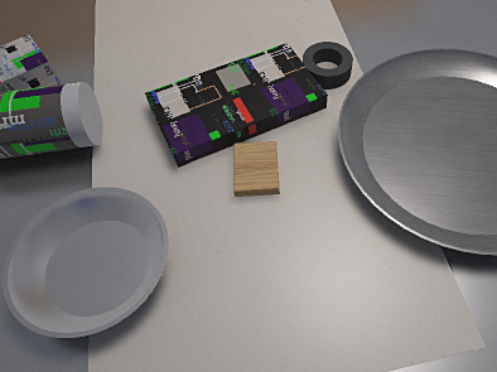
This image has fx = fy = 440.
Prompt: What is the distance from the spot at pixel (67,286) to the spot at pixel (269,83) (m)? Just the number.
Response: 0.261

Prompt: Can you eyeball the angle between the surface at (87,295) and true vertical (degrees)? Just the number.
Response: 90

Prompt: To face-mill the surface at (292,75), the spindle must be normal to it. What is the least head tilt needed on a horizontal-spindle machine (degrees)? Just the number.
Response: 90

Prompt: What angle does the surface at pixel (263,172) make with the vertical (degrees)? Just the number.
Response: 90

